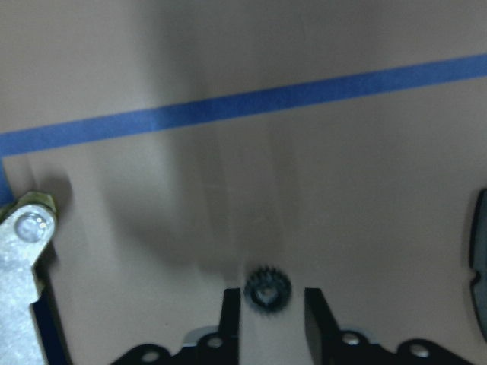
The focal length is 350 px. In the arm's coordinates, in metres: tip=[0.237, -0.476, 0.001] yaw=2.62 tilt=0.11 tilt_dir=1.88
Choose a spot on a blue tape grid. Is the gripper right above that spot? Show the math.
Blue tape grid: pixel (99, 128)
Going straight down, the gripper lands at: (269, 299)
Offset right in the image: about -0.071 m
Offset up in the image: about 0.083 m
Image right, in the arm's axes = (cos(yaw), sin(yaw)) = (cos(2.62), sin(2.62)) = (-0.867, 0.498)
Image up, in the arm's axes = (-sin(yaw), cos(yaw)) = (-0.498, -0.867)
Move = offset right * image right + offset up * image up = -0.071 * (-0.867, 0.498) + 0.083 * (-0.498, -0.867) = (0.020, -0.107) m
New position = tip + move = (0.237, -0.476) + (0.020, -0.107) = (0.257, -0.583) m
Length of the move = sqrt(0.020^2 + (-0.107)^2) = 0.109 m
Lined up (within 0.02 m)? 0.109 >= 0.02, so no
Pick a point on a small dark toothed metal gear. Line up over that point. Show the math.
Small dark toothed metal gear: pixel (268, 287)
Going straight down, the gripper lands at: (269, 299)
Offset right in the image: about 0.000 m
Offset up in the image: about 0.007 m
Image right, in the arm's axes = (cos(yaw), sin(yaw)) = (cos(2.62), sin(2.62)) = (-0.867, 0.498)
Image up, in the arm's axes = (-sin(yaw), cos(yaw)) = (-0.498, -0.867)
Move = offset right * image right + offset up * image up = 0.000 * (-0.867, 0.498) + 0.007 * (-0.498, -0.867) = (-0.003, -0.006) m
New position = tip + move = (0.237, -0.476) + (-0.003, -0.006) = (0.234, -0.482) m
Length of the move = sqrt((-0.003)^2 + (-0.006)^2) = 0.007 m
Lined up to begin with (within 0.02 m)? 0.007 < 0.02, so yes
